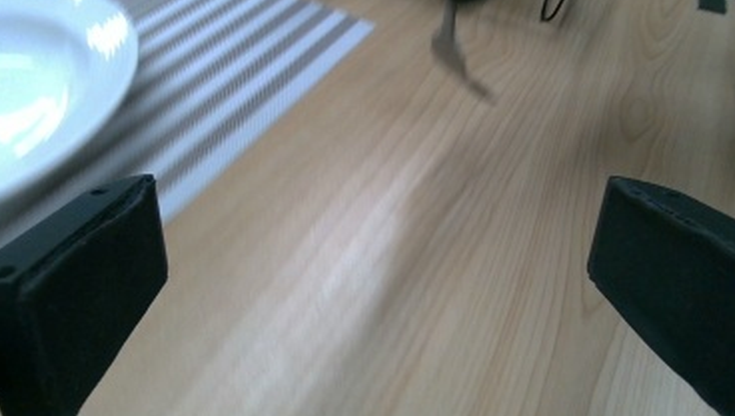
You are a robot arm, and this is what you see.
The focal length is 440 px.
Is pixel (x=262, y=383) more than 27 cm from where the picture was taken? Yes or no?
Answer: no
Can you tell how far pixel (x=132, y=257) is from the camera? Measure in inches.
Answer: 2.9 in
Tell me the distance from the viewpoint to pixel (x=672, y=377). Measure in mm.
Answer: 183 mm
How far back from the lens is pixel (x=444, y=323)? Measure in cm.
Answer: 18.9 cm
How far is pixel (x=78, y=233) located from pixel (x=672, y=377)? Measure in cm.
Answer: 21.7 cm
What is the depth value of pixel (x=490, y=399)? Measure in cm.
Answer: 17.3 cm
